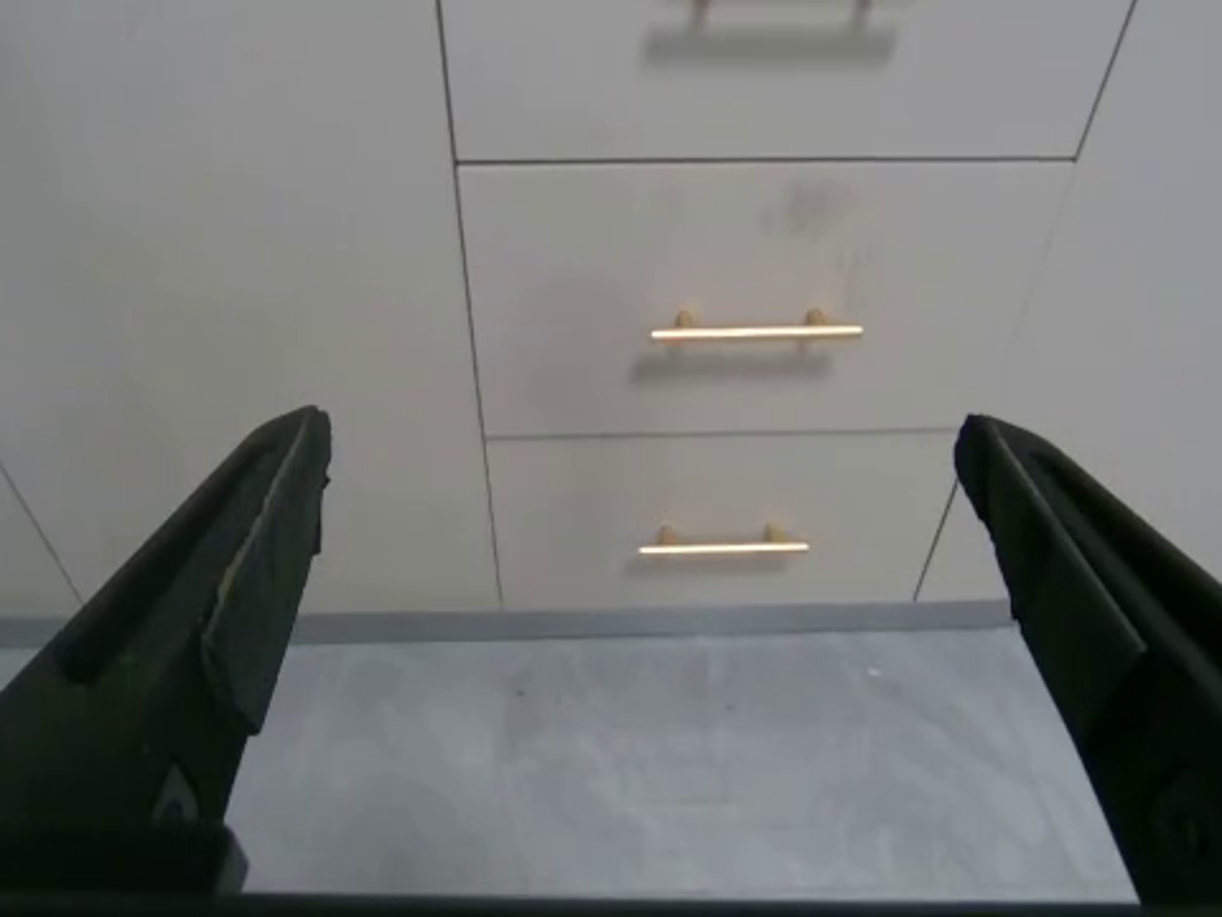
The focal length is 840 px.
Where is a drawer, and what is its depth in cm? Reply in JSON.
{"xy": [887, 243], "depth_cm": 59.4}
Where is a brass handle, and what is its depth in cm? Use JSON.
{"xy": [775, 543], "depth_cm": 79.9}
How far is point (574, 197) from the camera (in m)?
0.559
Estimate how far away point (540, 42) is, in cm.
49.4
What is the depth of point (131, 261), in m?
0.575
